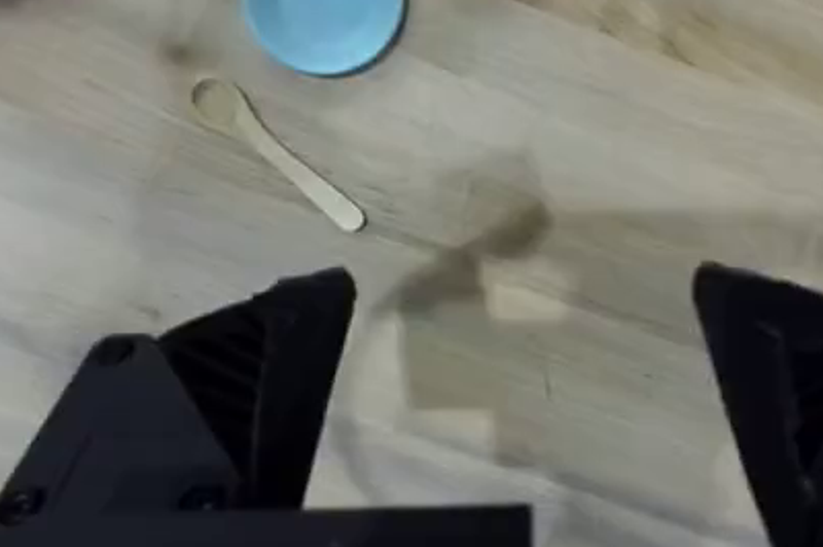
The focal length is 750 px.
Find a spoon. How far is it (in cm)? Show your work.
Position in the image: (223, 107)
Opposite edges: (197, 82), (343, 229)
Apparent size = √((343 − 197)² + (229 − 82)²) = 207 px
Physical size ≈ 10.6 cm
Depth = focal length × physical size / apparent size = 750 × 10.6 / 207 = 38.4 cm
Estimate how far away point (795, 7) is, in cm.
39.4
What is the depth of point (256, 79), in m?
0.383
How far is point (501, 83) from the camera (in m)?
0.387
